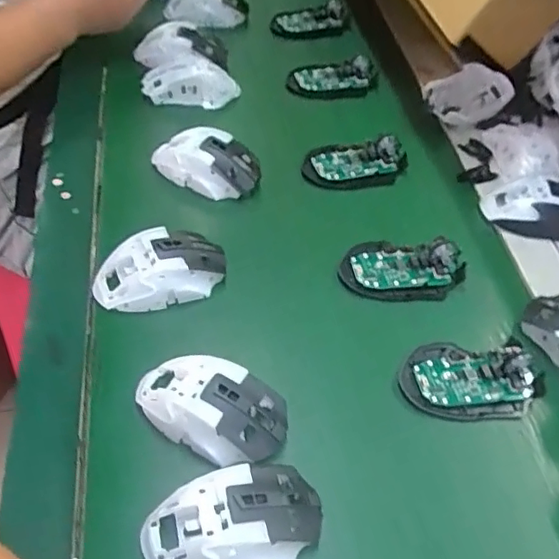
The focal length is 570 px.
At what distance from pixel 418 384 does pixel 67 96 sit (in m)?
0.57

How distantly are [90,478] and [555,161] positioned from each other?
582 mm

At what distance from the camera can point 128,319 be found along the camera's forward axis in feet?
1.60

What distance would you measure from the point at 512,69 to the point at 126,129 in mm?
489

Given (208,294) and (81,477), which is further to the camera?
(208,294)

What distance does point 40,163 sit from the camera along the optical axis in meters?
0.77

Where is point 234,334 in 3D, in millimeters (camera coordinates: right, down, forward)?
(-40, 50, 496)

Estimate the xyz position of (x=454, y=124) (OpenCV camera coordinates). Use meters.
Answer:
(0.205, -0.175, 0.719)

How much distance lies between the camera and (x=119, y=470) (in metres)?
0.39

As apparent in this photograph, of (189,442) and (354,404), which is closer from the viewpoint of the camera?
(189,442)

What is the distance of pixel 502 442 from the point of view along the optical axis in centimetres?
42.7

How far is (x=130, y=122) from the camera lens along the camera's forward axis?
71.5 cm

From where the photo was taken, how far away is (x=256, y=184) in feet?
2.00

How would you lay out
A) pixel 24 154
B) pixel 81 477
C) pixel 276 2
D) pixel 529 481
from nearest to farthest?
pixel 81 477, pixel 529 481, pixel 24 154, pixel 276 2

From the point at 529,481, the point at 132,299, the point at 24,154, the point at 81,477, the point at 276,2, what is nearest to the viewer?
the point at 81,477

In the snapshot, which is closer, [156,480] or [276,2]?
[156,480]

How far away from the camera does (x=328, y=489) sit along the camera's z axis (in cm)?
42.1

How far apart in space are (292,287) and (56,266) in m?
0.22

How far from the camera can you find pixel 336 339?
495mm

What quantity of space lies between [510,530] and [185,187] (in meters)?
0.45

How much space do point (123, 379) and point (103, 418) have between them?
3.6 cm

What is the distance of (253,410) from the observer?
0.39 meters

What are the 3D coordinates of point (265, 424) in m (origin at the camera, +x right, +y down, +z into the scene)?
(-0.010, 0.105, 0.395)
